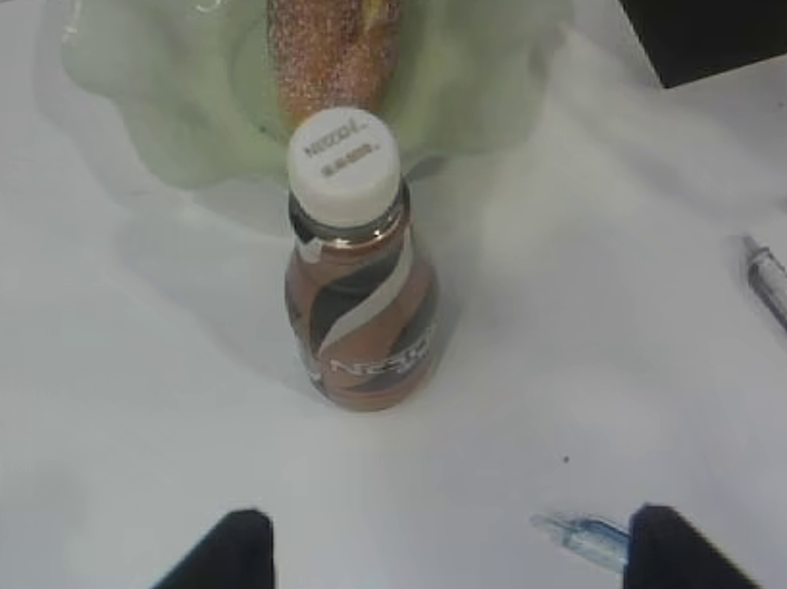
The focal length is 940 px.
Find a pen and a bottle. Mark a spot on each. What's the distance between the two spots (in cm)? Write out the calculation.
Pen: pixel (770, 281), depth ~ 42.4 cm
Bottle: pixel (360, 280), depth ~ 30.2 cm
Gap across the image ~ 17.4 cm
Depth gap = 42.4 - 30.2 = 12.2 cm
Total distance = sqrt(gap across the image**2 + depth gap**2) = sqrt(17.4**2 + 12.2**2) = 21.3 cm
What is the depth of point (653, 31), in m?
0.465
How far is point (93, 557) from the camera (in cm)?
38.2
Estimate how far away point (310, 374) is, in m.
0.384
